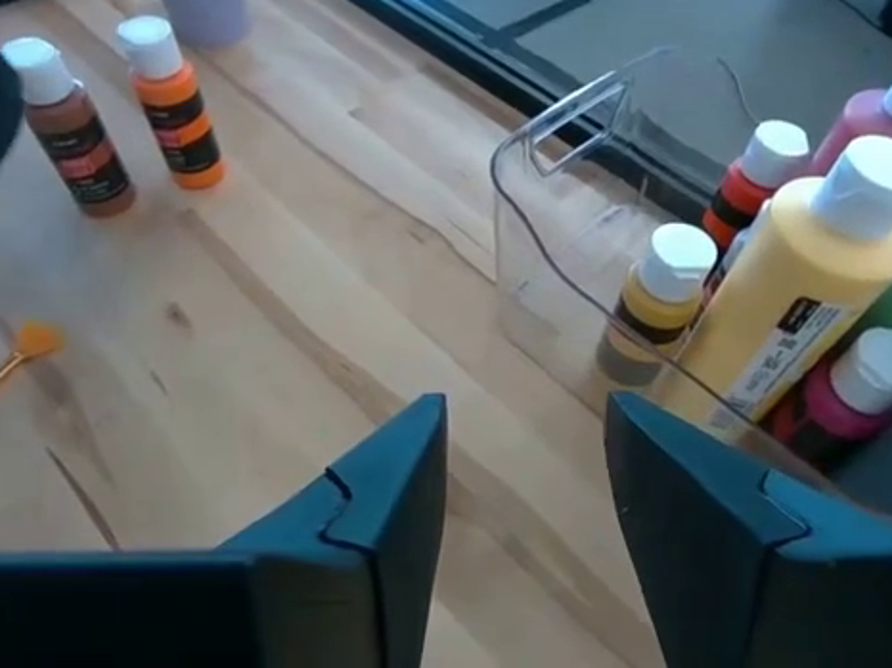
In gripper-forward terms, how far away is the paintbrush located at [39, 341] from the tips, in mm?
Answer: About 202 millimetres, forward only.
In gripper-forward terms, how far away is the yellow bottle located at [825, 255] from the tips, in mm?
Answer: About 105 millimetres, forward only.
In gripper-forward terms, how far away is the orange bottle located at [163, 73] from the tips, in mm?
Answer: About 263 millimetres, forward only.
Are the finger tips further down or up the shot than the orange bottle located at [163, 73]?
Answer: The finger tips are further down in the shot.
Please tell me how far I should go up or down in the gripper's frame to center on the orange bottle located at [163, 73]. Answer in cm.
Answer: It's 6.2 centimetres up in the gripper's frame.
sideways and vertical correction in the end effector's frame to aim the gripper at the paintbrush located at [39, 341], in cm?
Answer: Go 24.3 centimetres left and 7.0 centimetres down.
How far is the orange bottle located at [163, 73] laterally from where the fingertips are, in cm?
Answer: 18.3 centimetres left, more or less.
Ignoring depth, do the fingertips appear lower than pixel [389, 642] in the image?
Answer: Nope.
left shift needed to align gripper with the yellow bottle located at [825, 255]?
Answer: nope
